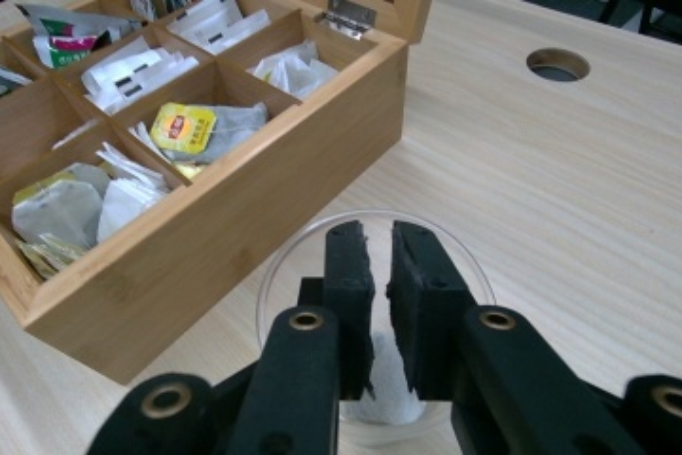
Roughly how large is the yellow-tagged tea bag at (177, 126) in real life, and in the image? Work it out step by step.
Physical size ≈ 3.2 cm
Endpoints: (154, 122), (209, 133)
Size in pixels = √((209 - 154)² + (133 - 122)²) = 56 px
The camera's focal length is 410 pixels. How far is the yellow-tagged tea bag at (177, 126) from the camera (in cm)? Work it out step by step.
Distance from the camera = focal length × physical size / size in pixels = 410 × 3.2 / 56 = 23.4 cm
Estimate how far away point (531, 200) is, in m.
0.26
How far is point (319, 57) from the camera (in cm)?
27.9
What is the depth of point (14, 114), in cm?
23.6
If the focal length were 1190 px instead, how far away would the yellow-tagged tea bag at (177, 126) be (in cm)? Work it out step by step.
Distance from the camera = focal length × physical size / size in pixels = 1190 × 3.2 / 56 = 68.0 cm
